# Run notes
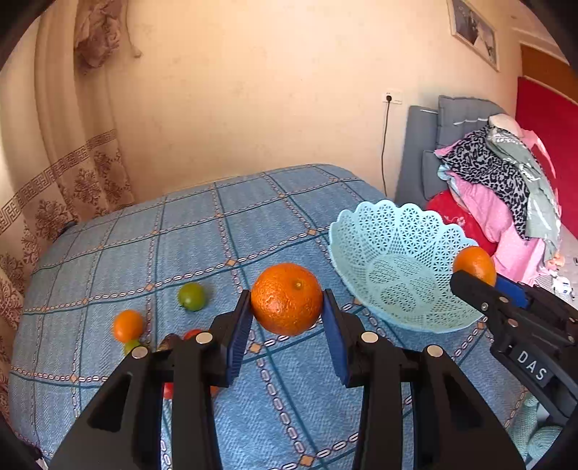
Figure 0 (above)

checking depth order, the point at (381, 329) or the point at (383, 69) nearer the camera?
point at (381, 329)

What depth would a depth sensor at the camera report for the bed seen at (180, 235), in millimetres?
345

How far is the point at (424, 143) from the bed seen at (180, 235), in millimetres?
1515

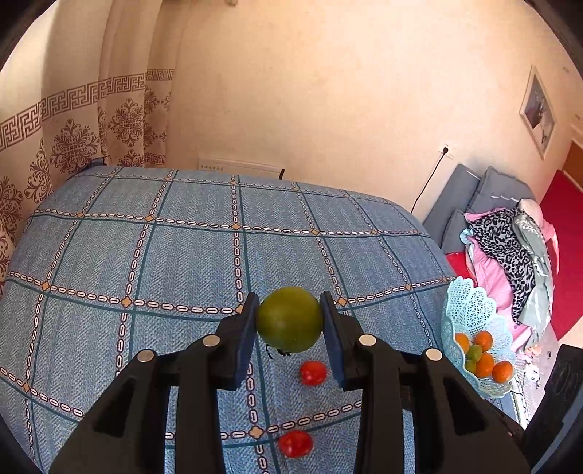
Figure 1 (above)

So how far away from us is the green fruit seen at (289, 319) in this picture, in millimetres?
103

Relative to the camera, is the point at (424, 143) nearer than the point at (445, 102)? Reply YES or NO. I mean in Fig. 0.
NO

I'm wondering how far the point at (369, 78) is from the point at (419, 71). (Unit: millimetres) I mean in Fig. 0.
474

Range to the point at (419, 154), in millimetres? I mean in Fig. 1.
1085

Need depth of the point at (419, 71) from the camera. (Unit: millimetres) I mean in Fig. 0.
968

